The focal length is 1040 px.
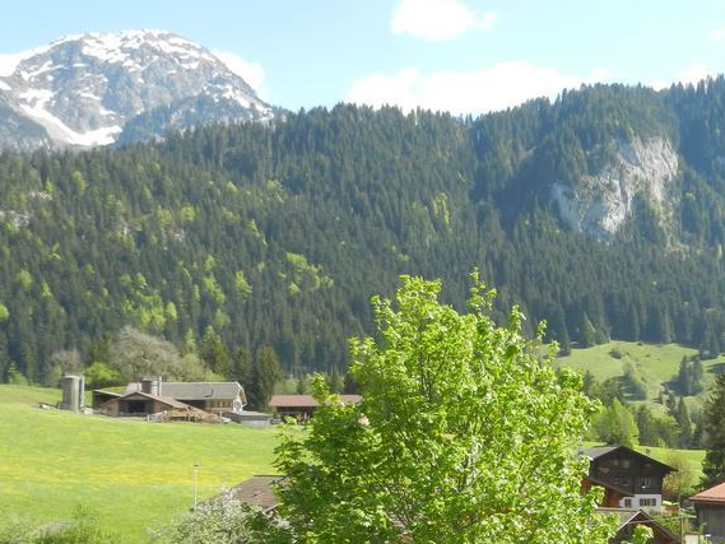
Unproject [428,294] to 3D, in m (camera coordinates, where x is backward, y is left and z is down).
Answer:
(-16.78, -1.08, 0.39)

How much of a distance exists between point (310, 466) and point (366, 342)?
7.36 feet

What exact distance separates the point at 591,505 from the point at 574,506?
475 millimetres

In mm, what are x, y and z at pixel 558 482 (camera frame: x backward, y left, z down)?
(-14994, -2898, 3110)

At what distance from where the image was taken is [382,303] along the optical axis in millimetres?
16544

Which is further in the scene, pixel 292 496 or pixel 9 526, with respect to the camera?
pixel 9 526

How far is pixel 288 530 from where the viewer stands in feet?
51.4

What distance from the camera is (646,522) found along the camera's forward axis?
7483 centimetres

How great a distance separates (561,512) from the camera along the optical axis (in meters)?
14.7

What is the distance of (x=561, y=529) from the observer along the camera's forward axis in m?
14.5

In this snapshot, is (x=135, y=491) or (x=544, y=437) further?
(x=135, y=491)

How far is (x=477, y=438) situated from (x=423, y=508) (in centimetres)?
125

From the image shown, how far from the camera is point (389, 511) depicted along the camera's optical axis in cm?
1482

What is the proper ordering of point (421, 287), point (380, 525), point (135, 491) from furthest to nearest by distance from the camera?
point (135, 491), point (421, 287), point (380, 525)

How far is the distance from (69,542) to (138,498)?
29.8 meters

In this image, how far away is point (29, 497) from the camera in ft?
239

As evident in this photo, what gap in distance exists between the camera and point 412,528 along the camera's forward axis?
48.0ft

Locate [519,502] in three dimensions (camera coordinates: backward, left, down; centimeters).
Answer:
(-1466, -226, 333)

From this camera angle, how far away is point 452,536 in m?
14.2

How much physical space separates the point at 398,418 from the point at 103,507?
204 feet

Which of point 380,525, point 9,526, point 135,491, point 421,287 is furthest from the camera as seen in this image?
point 135,491

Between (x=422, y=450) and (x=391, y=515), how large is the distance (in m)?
1.05
